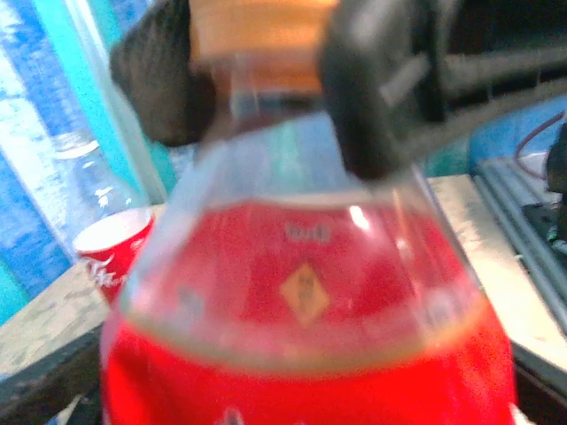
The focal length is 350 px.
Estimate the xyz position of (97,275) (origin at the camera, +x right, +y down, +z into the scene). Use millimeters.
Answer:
(-158, 53, 289)

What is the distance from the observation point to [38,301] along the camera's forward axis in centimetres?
54.6

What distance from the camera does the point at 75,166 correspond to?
0.270m

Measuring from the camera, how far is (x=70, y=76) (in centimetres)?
68.7

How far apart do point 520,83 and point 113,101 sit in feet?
2.764

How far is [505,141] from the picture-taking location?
64.5 centimetres

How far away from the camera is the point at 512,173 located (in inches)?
23.39

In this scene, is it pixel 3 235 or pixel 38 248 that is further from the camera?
pixel 38 248

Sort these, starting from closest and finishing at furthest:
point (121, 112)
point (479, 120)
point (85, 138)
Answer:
point (479, 120) < point (85, 138) < point (121, 112)

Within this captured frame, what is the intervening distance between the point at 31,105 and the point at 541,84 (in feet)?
2.463

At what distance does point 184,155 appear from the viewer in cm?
82.1

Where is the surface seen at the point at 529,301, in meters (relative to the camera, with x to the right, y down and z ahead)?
(0.248, 0.090, 0.348)

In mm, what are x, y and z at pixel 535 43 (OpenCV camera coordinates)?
(51, -34, 69)

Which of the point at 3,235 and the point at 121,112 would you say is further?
the point at 121,112

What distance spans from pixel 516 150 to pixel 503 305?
0.424 metres

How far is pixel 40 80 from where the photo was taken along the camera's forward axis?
0.625 m

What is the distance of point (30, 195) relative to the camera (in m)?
0.588

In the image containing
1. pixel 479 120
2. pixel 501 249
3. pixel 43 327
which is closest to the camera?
pixel 479 120

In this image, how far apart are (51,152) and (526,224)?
785 mm

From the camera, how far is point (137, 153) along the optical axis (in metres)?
0.811

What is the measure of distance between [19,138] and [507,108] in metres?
0.721

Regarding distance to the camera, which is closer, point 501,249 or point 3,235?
point 501,249

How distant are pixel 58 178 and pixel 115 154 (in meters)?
0.159
